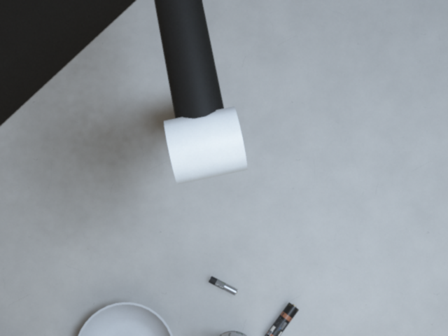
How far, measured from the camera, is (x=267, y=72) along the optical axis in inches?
39.43

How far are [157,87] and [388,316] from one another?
1.629 feet

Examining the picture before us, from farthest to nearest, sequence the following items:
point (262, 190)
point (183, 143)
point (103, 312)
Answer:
point (262, 190), point (103, 312), point (183, 143)

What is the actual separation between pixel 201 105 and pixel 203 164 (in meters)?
0.05

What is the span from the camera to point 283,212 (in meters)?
0.97

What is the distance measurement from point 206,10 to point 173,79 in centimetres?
53.8

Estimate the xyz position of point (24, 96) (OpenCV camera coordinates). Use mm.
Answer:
(-547, -197, 1736)

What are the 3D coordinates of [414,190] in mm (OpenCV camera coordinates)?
(292, 34, 971)

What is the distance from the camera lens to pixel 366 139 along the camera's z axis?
984 millimetres

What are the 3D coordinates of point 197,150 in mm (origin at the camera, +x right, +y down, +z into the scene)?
(-21, -13, 482)

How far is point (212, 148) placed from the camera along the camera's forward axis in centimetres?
48.3

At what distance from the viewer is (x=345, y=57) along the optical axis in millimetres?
1005

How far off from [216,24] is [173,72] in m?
0.53

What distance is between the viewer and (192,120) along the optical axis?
491mm

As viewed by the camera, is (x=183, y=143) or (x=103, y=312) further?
(x=103, y=312)

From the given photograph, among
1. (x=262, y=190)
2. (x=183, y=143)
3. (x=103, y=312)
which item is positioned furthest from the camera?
(x=262, y=190)

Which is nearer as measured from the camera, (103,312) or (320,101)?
(103,312)

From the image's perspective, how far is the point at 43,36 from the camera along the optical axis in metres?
1.76

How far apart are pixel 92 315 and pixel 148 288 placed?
0.09m

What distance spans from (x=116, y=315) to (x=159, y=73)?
1.238ft

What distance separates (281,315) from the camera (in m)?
0.93

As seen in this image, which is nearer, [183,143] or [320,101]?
[183,143]

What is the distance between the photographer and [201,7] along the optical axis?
0.54 meters
